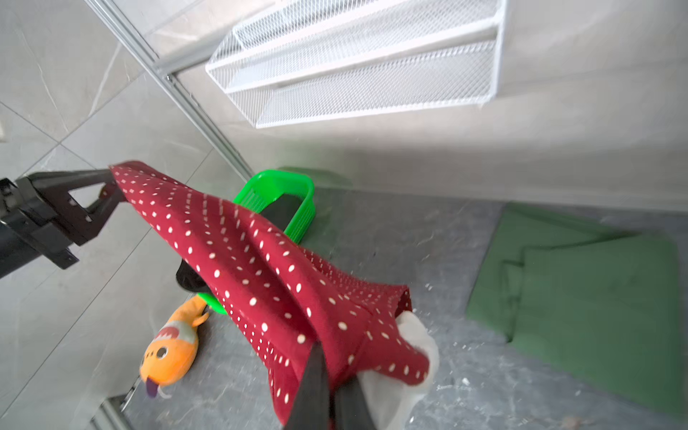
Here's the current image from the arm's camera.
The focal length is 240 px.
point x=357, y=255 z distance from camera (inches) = 23
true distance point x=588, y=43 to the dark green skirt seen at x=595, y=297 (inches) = 13
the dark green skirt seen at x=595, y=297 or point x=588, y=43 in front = point x=588, y=43
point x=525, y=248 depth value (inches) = 18
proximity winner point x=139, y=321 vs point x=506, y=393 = point x=506, y=393
